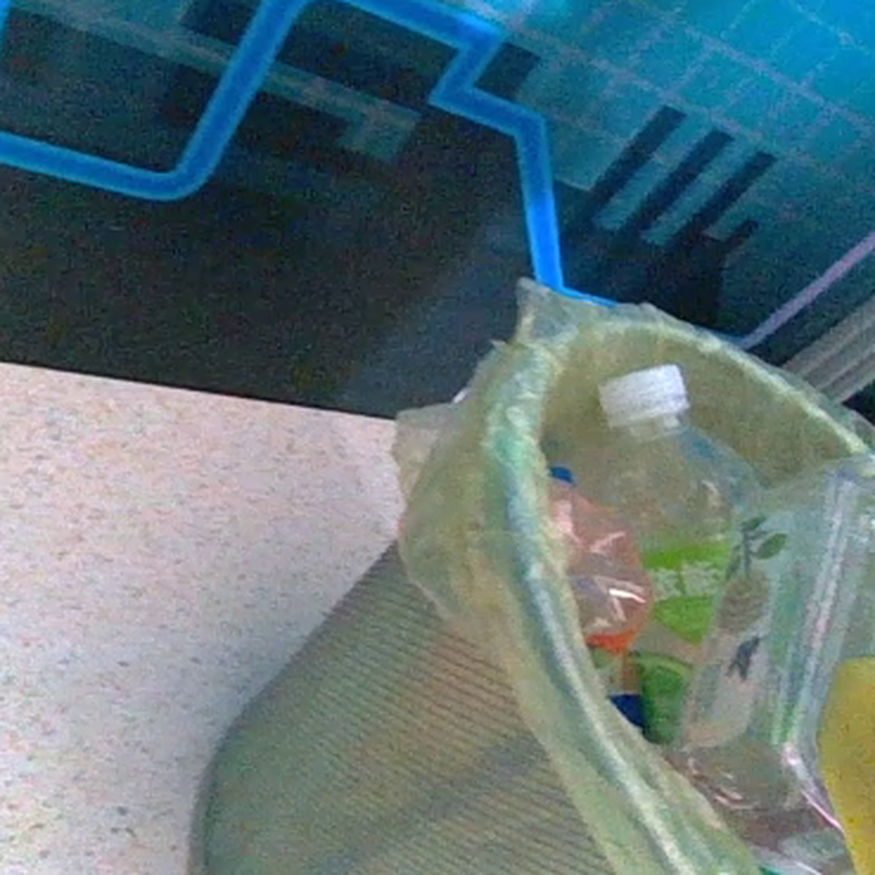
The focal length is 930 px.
Query: the move, not forward, that aims the claw at the blue edge rail in millimetres? Don't use digits.
Result: left by thirty-seven millimetres / up by twenty-nine millimetres
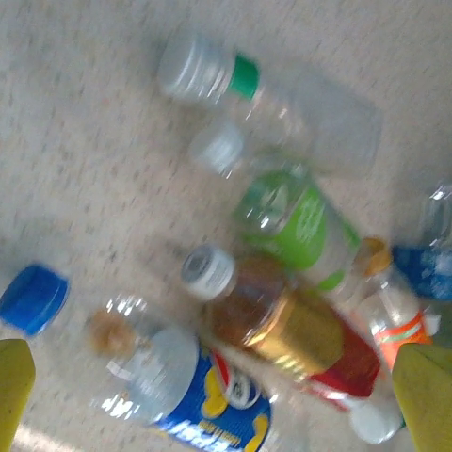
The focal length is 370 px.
Query: the move, not forward, that aims the claw at the blue-capped bottle at [141, 367] in millimetres? Don't use digits.
Result: left by thirty-seven millimetres / down by eighty-one millimetres
